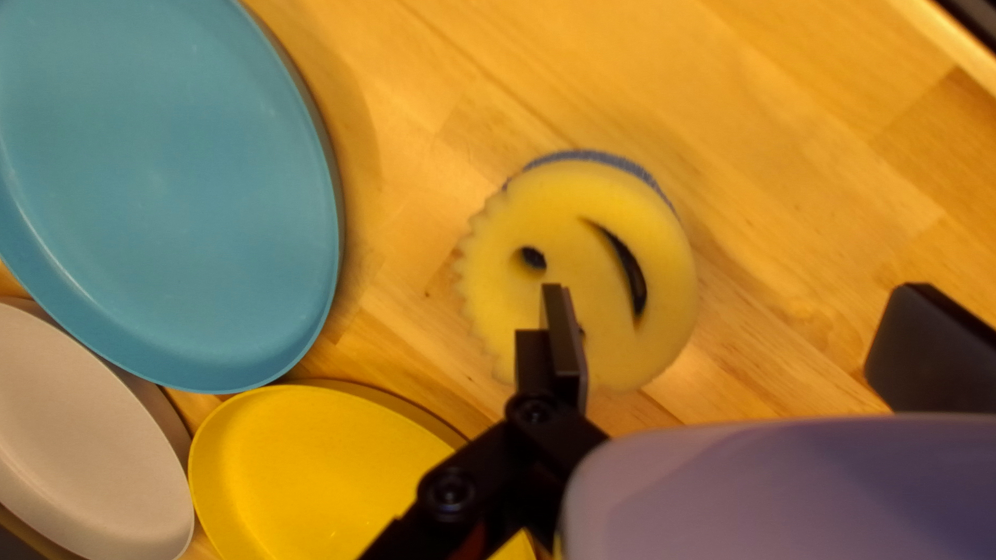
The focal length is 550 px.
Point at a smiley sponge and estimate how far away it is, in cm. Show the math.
Location: (576, 228)
Endpoints: (525, 168), (630, 389)
Apparent size = √((630 - 525)² + (389 - 168)²) = 245 px
Physical size ≈ 10.1 cm
Distance = focal length × physical size / apparent size = 550 × 10.1 / 245 = 22.7 cm
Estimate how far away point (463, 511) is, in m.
0.090
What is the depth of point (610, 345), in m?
0.226
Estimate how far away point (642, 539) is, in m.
0.064
